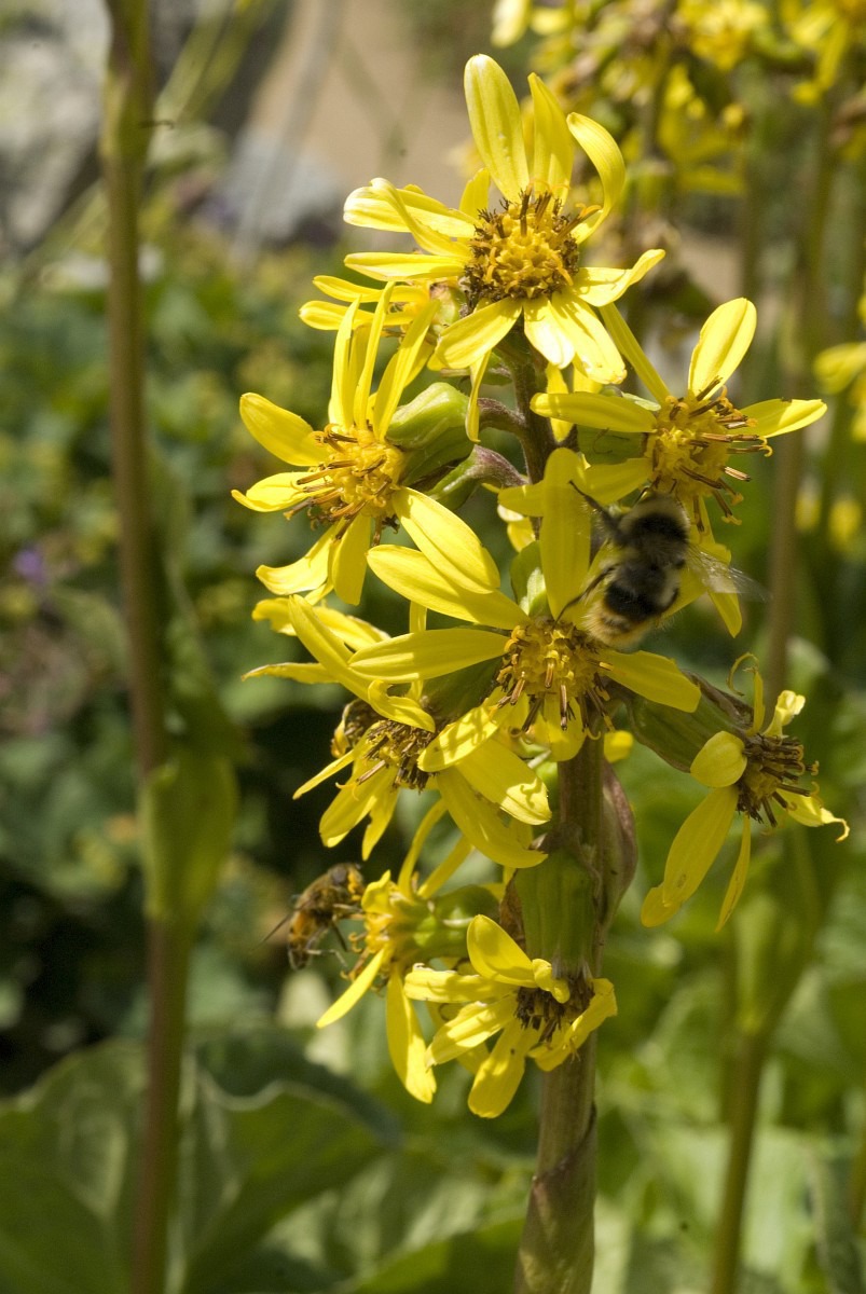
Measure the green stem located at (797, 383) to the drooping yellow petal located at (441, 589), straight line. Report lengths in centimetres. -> About 20.8 centimetres
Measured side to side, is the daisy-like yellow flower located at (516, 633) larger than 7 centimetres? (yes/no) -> No
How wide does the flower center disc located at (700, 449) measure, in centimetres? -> About 1.2 centimetres
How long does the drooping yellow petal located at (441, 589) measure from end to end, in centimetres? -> About 1.8 centimetres
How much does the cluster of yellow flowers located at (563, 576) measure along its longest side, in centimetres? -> About 11.4 centimetres
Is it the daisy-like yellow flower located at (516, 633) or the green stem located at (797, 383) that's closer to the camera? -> The daisy-like yellow flower
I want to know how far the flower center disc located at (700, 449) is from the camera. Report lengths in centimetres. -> About 23.9 centimetres
